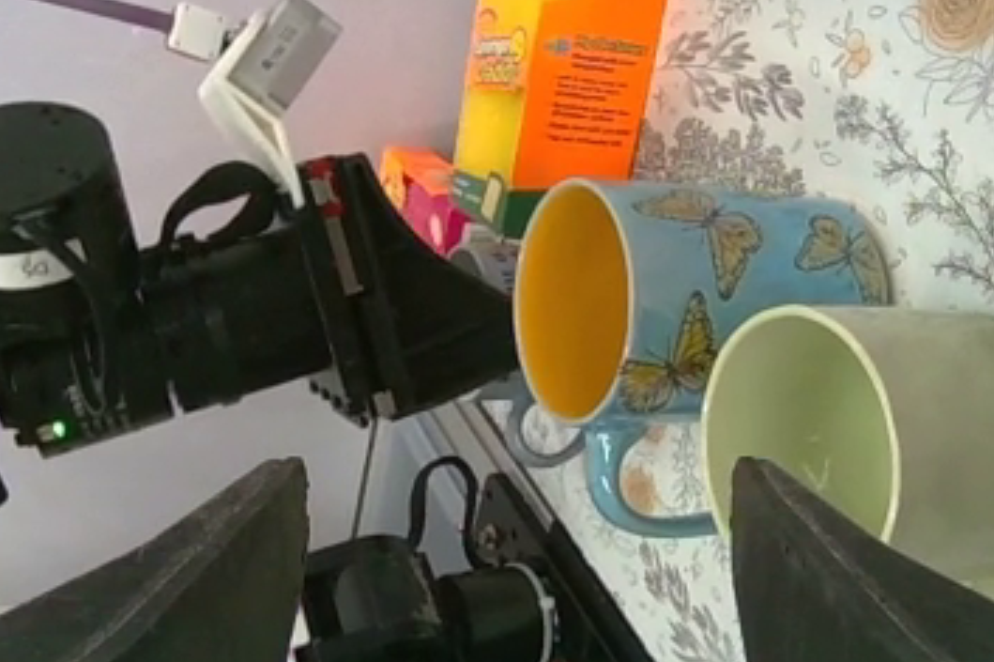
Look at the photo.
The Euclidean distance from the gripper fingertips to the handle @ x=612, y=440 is 0.254m.
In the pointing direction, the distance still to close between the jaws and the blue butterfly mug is 0.158m.
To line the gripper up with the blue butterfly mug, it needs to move 0.035m right.
